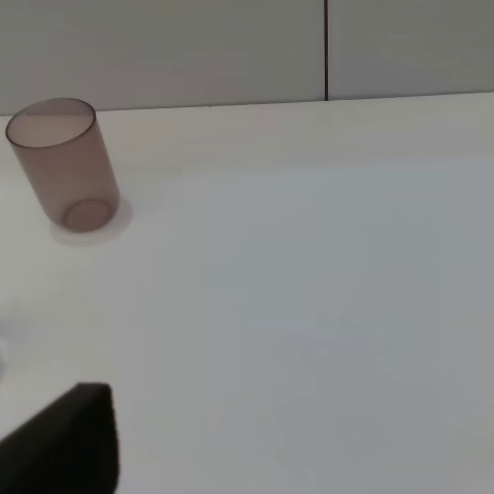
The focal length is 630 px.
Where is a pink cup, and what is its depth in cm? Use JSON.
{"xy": [63, 164], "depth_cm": 50.3}
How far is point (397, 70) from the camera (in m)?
0.682
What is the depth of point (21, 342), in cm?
46.7
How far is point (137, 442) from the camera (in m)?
0.409
